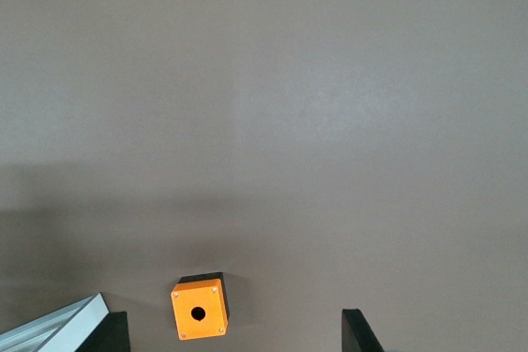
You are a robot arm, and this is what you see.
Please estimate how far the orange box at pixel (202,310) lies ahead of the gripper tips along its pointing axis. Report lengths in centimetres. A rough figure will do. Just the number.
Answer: 38
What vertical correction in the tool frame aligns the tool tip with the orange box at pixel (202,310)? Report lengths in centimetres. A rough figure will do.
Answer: down 18
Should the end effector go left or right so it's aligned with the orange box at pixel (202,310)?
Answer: left
